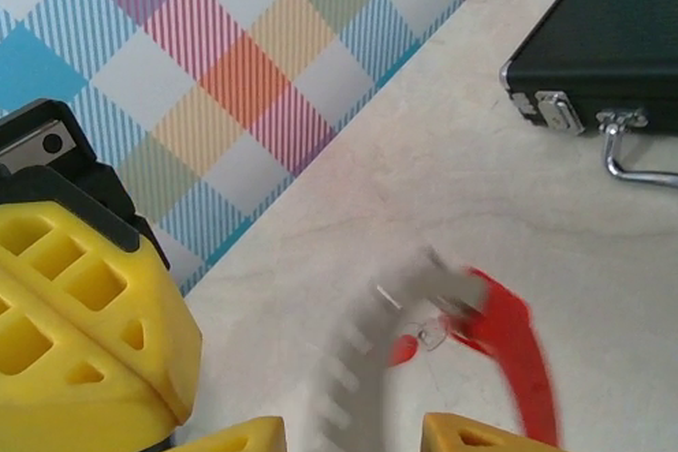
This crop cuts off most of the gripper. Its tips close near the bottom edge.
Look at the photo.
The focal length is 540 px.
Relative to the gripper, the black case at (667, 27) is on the right.
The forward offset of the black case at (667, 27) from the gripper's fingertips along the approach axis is 28.5 centimetres.
